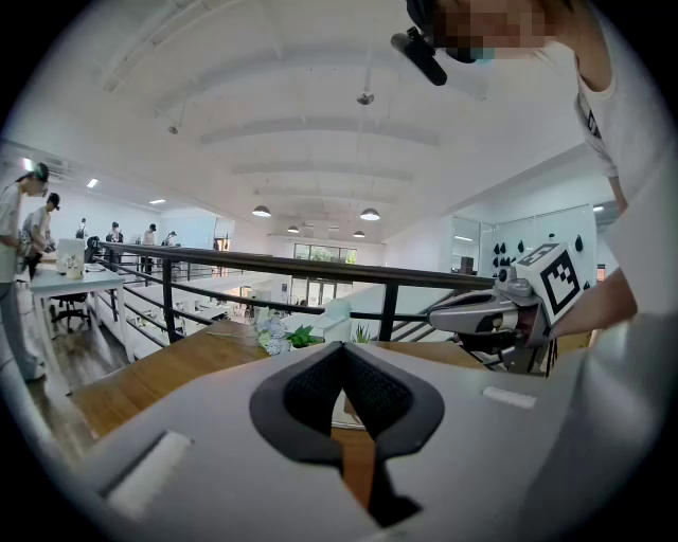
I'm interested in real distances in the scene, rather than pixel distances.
The estimated distance from the spot at (x=319, y=134) to the spot at (x=440, y=151) is 258cm.
From the lens, the spot at (x=413, y=183) is about 388cm away.
The spot at (x=469, y=309) lies at roughly 16cm from the camera.
The camera sees the spot at (x=210, y=259) at a depth of 69cm.
Seen from the camera, the spot at (x=440, y=151) lies at a depth of 268cm.
